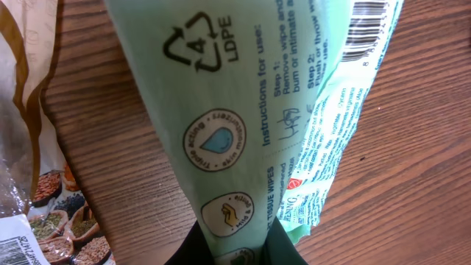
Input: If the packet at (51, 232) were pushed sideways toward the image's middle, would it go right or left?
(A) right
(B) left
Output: A
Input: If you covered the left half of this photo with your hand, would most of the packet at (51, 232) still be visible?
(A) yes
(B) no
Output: B
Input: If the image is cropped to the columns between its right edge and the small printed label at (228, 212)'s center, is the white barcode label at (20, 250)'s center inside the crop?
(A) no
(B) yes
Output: A
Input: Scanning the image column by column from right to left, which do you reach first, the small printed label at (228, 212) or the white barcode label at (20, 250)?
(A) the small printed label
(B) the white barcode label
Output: A
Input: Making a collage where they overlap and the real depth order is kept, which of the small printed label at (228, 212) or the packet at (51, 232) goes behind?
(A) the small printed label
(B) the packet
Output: B
